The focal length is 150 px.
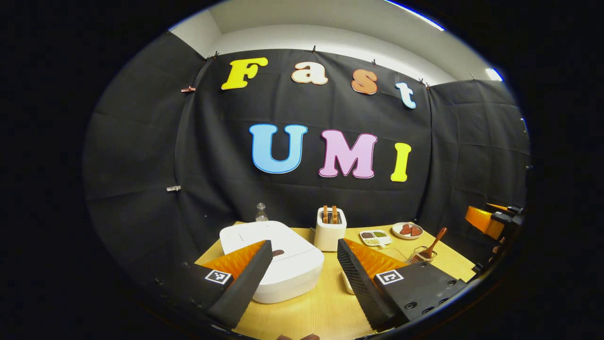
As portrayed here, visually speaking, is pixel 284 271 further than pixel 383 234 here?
No

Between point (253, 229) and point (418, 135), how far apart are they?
1131 mm

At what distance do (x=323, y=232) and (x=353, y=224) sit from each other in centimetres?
33.1

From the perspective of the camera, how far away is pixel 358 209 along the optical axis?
79.9 cm

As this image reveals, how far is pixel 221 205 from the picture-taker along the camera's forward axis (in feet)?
2.629

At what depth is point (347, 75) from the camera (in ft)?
2.565

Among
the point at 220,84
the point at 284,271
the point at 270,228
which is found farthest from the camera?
the point at 220,84

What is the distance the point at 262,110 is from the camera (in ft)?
2.565

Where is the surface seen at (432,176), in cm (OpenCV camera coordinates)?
(85.8, 2.2, 73.2)

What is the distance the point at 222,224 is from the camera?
813 millimetres

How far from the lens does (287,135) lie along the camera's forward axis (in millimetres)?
801

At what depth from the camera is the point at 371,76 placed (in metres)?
0.785

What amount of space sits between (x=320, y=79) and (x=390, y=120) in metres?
0.537

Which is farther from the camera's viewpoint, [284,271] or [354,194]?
[354,194]

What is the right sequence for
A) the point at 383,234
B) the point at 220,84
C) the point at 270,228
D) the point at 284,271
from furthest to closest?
the point at 220,84 > the point at 383,234 > the point at 270,228 > the point at 284,271

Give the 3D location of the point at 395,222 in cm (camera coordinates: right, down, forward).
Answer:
(59.3, 35.3, 79.5)

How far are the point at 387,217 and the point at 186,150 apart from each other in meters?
1.341

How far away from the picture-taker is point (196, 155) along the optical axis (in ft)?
2.491

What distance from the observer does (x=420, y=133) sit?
0.779 metres

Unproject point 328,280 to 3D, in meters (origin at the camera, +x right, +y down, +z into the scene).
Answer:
(0.084, 0.405, 0.382)

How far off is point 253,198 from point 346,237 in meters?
0.551

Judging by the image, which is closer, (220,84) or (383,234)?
(383,234)

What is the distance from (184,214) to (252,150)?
0.656 m
